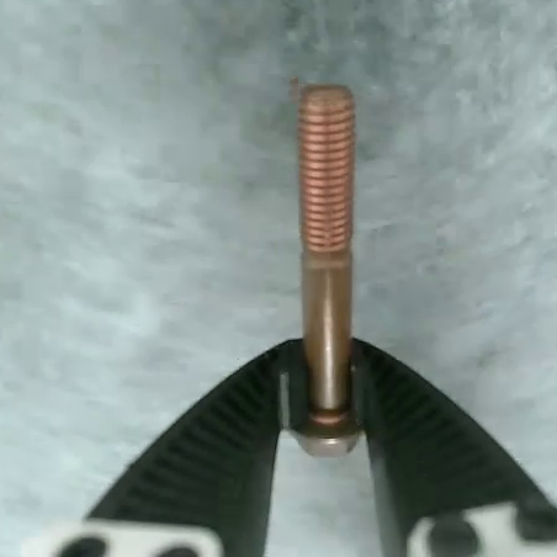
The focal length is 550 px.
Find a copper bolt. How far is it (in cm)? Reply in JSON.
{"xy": [325, 131], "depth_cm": 10.2}
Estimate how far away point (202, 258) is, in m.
0.170
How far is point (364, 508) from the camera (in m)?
0.228
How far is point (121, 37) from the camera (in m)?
0.138
